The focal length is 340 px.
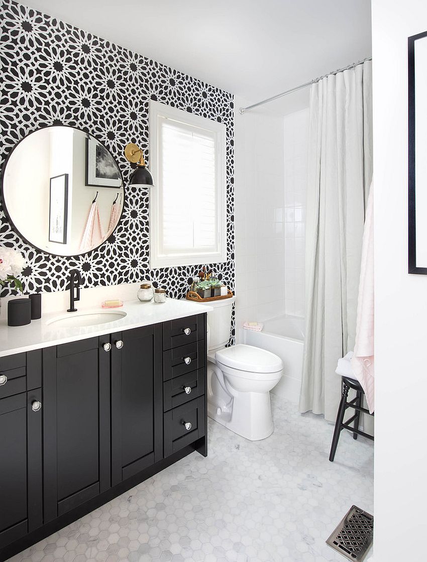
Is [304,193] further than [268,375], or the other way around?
[304,193]

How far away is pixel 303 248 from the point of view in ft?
11.8

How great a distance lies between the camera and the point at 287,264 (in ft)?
12.3

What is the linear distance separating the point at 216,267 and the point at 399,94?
1925 millimetres

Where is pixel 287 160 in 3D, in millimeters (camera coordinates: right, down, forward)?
(792, -1288, 3668)

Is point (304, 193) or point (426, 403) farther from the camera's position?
point (304, 193)

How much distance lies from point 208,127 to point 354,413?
2.47m

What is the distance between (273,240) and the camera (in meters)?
3.56

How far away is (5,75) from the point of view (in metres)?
1.77

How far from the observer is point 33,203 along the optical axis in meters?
1.89

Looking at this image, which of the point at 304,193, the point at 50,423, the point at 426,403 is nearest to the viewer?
the point at 426,403

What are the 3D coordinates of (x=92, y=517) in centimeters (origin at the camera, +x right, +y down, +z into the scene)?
(-60, 118, 171)

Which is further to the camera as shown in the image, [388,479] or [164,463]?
[164,463]

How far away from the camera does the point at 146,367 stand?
1.84 metres

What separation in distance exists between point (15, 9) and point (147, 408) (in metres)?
2.21

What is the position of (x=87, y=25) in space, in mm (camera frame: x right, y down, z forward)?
(-737, -1495, 2012)

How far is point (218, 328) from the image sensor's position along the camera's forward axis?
2699mm

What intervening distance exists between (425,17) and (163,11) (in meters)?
1.38

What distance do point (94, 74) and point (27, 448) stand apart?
6.79 feet

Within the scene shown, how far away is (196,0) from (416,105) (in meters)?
1.35

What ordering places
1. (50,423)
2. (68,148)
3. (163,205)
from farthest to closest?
(163,205)
(68,148)
(50,423)

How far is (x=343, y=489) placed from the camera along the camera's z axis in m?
1.86

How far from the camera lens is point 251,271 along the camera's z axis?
330 centimetres
